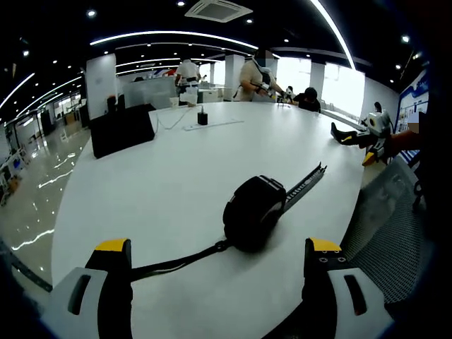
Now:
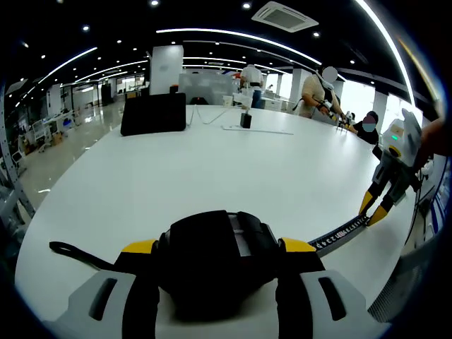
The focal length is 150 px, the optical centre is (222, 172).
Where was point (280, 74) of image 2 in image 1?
[212, 63]
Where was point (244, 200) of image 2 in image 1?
[235, 180]
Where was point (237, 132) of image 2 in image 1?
[198, 130]
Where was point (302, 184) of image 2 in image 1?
[267, 159]
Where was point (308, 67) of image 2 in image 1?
[242, 52]
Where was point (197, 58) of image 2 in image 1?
[129, 63]
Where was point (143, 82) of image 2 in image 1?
[79, 101]
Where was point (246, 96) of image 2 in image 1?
[190, 94]
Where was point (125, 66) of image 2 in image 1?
[61, 87]
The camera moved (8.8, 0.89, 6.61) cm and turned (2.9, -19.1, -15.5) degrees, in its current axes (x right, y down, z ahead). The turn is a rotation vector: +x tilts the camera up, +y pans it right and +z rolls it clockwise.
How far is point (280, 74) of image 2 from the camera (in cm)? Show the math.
Same point in image 1: (212, 63)
Lens distortion: too large to triangulate
Depth ≈ 489.3 cm
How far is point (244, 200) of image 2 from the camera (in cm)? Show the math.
Same point in image 1: (235, 180)
Lens distortion: small
Without the rotation = (235, 180) rotated by (-2.9, 19.1, 15.5) degrees = (284, 199)
Shift in x = 284 - 244 = 40 px
Pixels from centre = 284 - 222 = 62 px
Depth = (focal length * move right - pixels from centre * move ahead) / shift = (150 * 8.8 - 62 * 6.61) / 40 = (1320 - 409.82) / 40 = 910.18 / 40 = 22.8 cm
